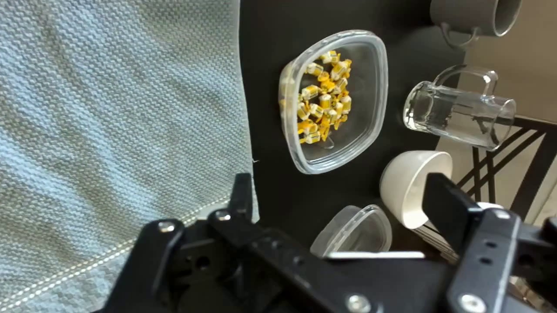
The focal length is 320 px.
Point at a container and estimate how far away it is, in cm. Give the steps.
Location: (320, 157)
Endpoints: (326, 37), (344, 163)
Size in the image = √((344 - 326)² + (163 - 37)²) = 127 px
Actual size ≈ 16.2 cm
Depth = focal length · actual size / size in the image = 320 · 16.2 / 127 = 40.8 cm
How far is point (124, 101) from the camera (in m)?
0.292
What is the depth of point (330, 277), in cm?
7.7
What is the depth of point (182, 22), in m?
0.299
